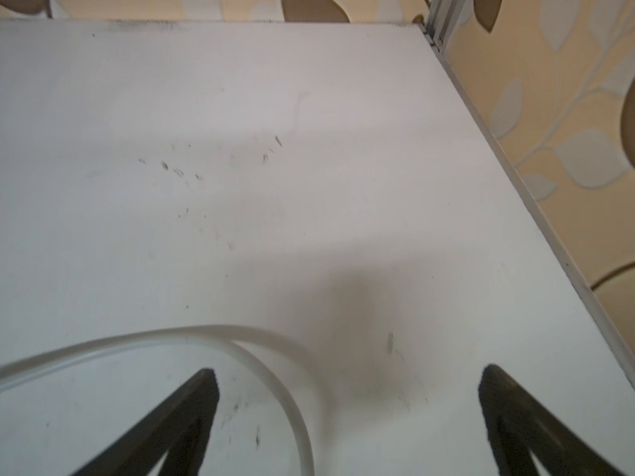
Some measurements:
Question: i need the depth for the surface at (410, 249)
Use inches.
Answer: Its depth is about 8.8 in.

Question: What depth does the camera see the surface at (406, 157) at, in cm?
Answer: The depth is 27.5 cm.

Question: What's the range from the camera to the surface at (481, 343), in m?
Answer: It's 0.190 m away.

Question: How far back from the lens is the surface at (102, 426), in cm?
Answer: Roughly 16.5 cm.

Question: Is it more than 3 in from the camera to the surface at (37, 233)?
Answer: Yep.

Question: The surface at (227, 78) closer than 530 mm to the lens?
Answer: Yep.

